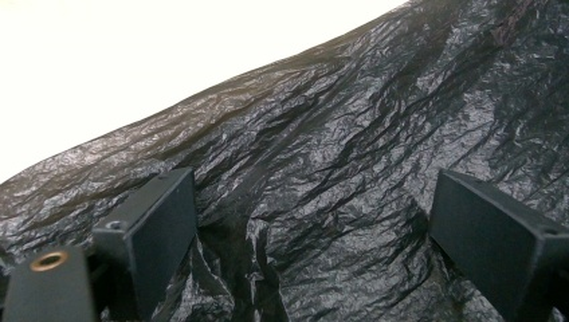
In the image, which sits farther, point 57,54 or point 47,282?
point 57,54

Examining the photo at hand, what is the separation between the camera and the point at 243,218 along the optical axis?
0.313 ft

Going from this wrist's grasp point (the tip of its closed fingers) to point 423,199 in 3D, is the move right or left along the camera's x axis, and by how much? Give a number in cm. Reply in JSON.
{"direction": "right", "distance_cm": 3.7}

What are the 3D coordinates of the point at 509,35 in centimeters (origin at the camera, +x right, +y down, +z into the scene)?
(10.9, -6.1, 14.0)

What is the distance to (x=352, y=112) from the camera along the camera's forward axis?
0.11m

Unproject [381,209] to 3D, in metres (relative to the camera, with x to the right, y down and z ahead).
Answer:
(0.032, 0.016, 0.095)

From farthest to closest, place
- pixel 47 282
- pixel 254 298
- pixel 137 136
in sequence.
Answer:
pixel 137 136
pixel 254 298
pixel 47 282

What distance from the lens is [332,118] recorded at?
10.7 centimetres

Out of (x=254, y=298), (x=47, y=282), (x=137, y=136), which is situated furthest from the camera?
(x=137, y=136)

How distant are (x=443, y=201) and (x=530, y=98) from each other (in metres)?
0.07

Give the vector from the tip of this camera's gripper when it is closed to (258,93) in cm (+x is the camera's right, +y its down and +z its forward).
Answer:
(-1.9, -3.3, 0.1)

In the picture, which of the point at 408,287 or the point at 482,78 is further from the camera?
the point at 482,78

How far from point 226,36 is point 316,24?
0.155 feet

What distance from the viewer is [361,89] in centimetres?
11.5

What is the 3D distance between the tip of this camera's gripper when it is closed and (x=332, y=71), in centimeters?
4.6

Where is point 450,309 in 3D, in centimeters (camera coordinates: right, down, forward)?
(4.9, 4.4, 8.6)

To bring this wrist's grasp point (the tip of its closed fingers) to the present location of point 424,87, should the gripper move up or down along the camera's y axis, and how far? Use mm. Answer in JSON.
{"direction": "up", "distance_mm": 36}

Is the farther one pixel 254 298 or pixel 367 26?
pixel 367 26

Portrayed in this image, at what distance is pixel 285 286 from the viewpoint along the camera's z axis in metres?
0.09

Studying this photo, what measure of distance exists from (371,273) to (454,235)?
2.6cm

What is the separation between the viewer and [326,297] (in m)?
0.09

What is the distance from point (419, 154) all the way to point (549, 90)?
65mm

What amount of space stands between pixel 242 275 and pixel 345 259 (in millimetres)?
32

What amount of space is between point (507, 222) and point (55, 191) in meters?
0.13

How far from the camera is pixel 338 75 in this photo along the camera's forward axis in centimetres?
12.2

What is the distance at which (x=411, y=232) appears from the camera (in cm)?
9.3

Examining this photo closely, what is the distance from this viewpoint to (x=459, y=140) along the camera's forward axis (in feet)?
0.33
